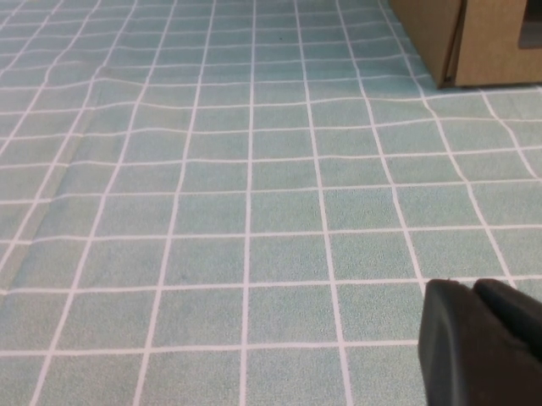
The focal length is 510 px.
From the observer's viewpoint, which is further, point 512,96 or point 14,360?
point 512,96

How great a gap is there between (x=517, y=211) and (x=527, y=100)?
0.139 m

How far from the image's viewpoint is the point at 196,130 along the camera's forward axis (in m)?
0.399

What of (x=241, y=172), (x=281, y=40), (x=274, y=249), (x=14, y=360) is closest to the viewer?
(x=14, y=360)

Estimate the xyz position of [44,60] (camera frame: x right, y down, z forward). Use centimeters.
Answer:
(-21.4, -14.2, 50.0)

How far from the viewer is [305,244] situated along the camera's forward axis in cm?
30.4

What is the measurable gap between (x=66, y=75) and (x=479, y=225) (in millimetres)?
375

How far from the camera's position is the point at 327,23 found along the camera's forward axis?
1.765 ft

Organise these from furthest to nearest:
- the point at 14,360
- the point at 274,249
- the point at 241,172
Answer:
the point at 241,172 → the point at 274,249 → the point at 14,360

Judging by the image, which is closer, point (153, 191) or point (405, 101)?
point (153, 191)

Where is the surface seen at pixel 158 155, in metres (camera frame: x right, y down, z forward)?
(-0.080, -0.039, 0.377)

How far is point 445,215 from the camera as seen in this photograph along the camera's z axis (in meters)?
0.319

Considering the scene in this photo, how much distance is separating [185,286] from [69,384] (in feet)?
0.244

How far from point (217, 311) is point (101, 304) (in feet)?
0.207

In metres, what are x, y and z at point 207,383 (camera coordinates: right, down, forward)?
(-0.028, 0.082, 0.241)

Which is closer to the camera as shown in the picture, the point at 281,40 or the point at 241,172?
the point at 241,172

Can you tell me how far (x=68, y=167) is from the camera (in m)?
0.371

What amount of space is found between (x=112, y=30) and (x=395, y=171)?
357 mm

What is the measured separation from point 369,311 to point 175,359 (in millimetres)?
101

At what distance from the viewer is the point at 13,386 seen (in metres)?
0.244

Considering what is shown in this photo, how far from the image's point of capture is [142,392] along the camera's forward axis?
240 millimetres

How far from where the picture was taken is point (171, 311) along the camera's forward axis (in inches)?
10.72

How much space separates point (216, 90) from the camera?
1.456 ft
